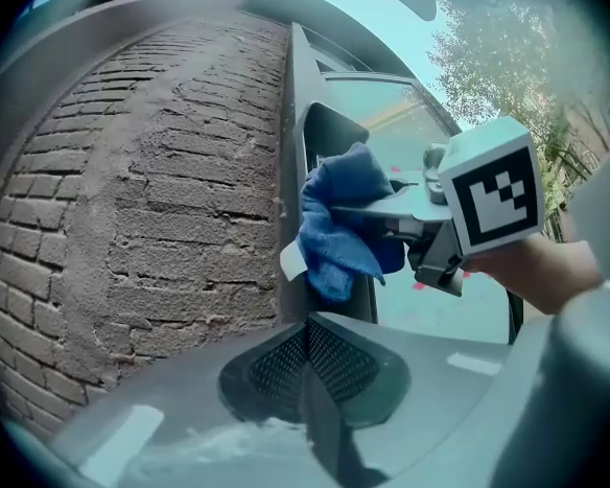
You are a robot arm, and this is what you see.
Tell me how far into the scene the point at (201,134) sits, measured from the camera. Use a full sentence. Seen from the camera, the point at (201,134) lies at a depth of 0.28 metres.
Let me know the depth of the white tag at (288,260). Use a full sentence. The picture puts the white tag at (288,260) at a depth of 0.16 metres.
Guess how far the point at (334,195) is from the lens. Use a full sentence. From the lens, the point at (334,195) is about 0.15 metres away.
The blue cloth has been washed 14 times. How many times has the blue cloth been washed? The blue cloth has been washed 14 times.
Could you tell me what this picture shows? A fisheye view outdoors shows a hand-held gripper pinching a blue cloth against a pane of glass, with a brick surface on the left and leafy branches at the upper right.
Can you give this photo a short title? Gripper at work outdoors
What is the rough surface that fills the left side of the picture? It is a brick surface with mortar between the bricks.
